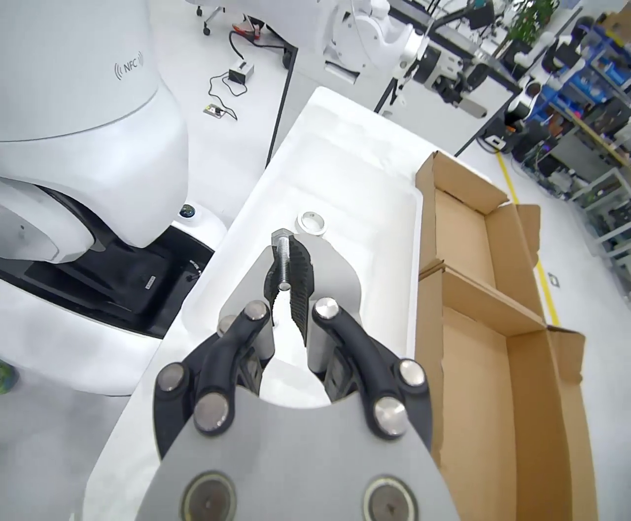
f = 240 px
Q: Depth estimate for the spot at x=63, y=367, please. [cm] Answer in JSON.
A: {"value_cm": 45.8}
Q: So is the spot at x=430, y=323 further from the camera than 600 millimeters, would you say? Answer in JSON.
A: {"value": false}
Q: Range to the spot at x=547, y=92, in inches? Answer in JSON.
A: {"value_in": 102.7}
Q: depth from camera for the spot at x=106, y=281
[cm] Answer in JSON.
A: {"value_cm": 53.5}
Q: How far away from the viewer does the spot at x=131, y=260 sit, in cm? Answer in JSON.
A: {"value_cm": 58.8}
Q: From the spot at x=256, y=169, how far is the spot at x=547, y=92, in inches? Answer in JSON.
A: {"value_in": 150.5}
